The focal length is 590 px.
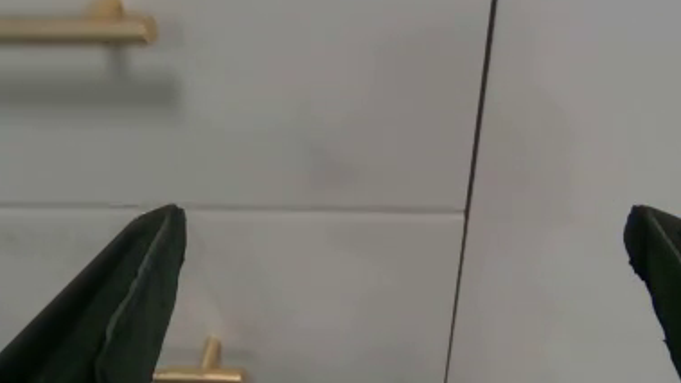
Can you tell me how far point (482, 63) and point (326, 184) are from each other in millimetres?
105

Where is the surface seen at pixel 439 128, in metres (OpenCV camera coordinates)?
(0.051, -0.032, 0.302)

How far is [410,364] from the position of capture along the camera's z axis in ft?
1.45

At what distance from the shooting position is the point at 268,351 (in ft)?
1.42

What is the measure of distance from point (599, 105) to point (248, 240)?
0.21 m

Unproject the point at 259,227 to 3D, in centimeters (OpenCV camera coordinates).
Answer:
(-4.7, 2.1, 34.8)

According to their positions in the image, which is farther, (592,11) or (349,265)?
(349,265)

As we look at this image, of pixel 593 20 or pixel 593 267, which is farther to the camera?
pixel 593 267

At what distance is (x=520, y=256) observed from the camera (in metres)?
0.37

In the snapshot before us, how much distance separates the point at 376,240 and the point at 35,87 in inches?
7.71

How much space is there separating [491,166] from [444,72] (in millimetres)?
65

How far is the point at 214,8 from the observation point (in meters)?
0.26

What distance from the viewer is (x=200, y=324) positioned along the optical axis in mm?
411

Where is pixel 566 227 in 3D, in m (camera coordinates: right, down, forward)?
(0.137, 0.022, 0.349)

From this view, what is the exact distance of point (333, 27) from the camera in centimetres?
26.7

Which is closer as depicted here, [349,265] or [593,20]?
[593,20]

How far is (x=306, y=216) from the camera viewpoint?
0.34 metres

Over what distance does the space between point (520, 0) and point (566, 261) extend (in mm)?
182

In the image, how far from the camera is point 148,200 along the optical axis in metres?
0.34

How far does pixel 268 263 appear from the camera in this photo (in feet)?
1.21

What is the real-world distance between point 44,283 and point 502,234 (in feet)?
0.96
